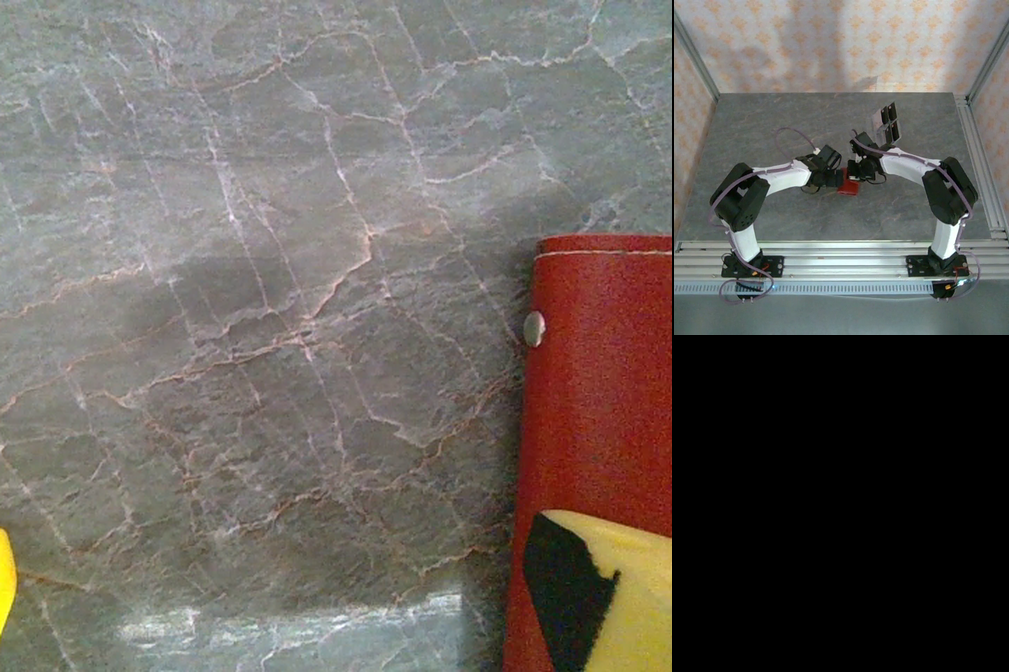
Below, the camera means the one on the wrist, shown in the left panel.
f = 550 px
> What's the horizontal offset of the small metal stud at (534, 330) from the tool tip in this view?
0.049 m right
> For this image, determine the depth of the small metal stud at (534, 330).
0.101 m
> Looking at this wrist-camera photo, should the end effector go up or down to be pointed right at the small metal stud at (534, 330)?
up
